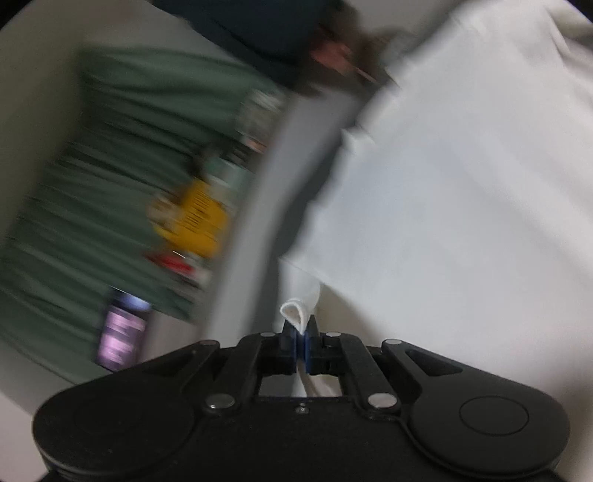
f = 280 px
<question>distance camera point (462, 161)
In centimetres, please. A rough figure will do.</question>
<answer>About 23 centimetres</answer>
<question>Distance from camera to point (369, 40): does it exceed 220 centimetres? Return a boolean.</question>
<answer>False</answer>
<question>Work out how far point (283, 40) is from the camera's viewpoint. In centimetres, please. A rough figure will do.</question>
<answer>About 105 centimetres</answer>
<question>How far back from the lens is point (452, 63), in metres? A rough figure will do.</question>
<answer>About 0.27 metres</answer>
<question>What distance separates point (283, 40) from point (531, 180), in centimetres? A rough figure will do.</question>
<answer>About 139 centimetres</answer>
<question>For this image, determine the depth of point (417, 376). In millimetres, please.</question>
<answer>About 67 millimetres</answer>
